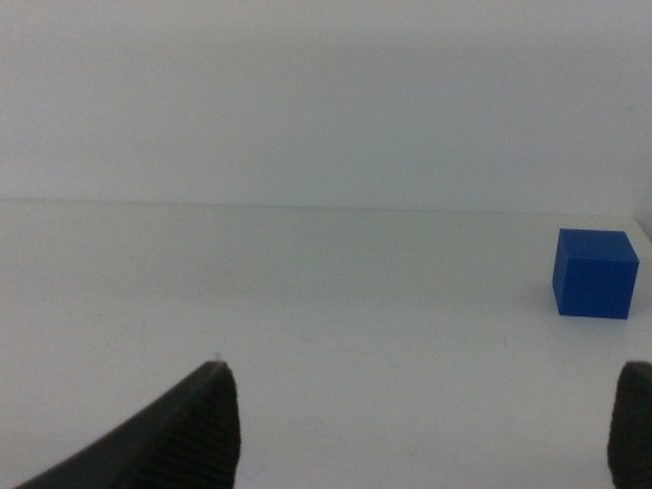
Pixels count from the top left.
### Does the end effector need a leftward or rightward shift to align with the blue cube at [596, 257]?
right

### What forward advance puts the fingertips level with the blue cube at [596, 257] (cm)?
32.1 cm

